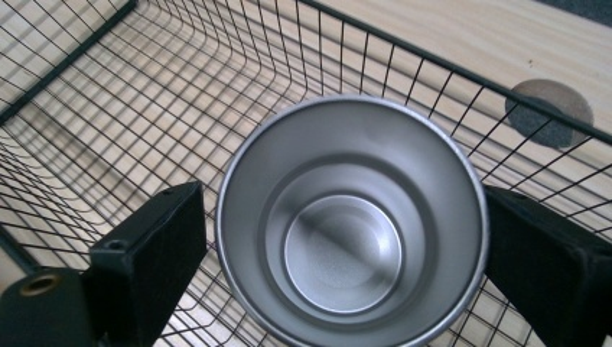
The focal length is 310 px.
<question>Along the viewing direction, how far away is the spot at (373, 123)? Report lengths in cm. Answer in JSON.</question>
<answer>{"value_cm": 9.8}</answer>
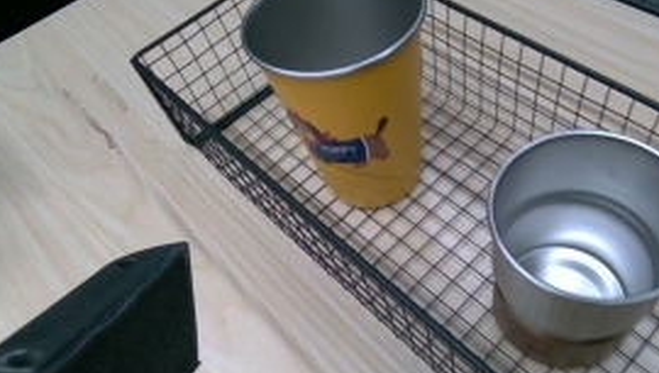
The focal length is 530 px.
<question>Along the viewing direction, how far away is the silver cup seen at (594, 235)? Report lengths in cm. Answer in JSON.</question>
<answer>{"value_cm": 24.6}</answer>
